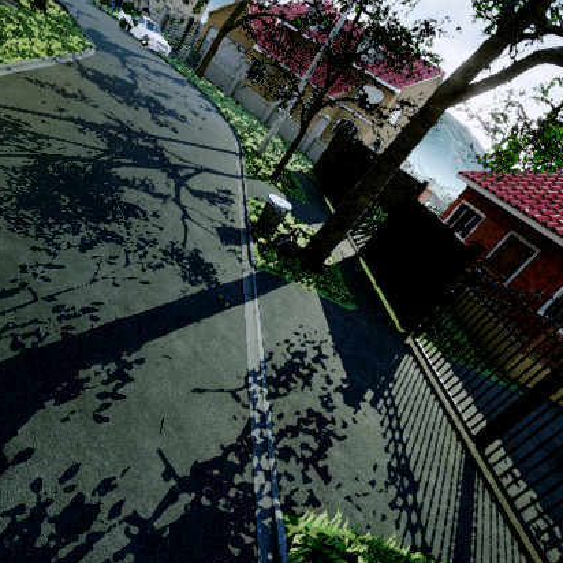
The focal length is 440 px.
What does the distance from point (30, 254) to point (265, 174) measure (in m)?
11.9

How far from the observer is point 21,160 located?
703cm

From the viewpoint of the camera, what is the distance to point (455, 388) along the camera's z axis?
9969 millimetres

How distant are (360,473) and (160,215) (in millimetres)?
5772

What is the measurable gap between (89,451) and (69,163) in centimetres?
608

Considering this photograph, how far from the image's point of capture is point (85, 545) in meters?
3.30

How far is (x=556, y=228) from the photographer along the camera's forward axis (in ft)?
48.5

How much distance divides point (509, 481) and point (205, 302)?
19.5ft

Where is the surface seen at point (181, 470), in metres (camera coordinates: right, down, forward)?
(-1.01, 1.86, 4.34)

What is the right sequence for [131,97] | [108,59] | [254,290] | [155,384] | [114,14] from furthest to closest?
[114,14]
[108,59]
[131,97]
[254,290]
[155,384]

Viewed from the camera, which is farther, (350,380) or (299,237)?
(299,237)

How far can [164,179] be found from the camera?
10210 mm

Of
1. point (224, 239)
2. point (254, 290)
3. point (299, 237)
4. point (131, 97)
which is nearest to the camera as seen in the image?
point (254, 290)

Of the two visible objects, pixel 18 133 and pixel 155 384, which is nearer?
pixel 155 384

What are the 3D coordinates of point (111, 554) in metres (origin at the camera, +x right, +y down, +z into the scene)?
(-1.33, 2.11, 3.38)

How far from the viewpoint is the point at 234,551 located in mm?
4070

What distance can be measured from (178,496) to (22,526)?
137 centimetres

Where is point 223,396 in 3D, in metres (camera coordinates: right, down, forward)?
(-0.76, 1.45, 5.56)

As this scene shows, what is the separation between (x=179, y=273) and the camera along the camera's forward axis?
23.7 feet

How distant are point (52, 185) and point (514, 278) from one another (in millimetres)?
15077

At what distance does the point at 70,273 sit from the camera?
5.55m

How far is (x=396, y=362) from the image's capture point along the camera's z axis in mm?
9330

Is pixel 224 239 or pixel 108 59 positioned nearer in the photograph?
pixel 224 239
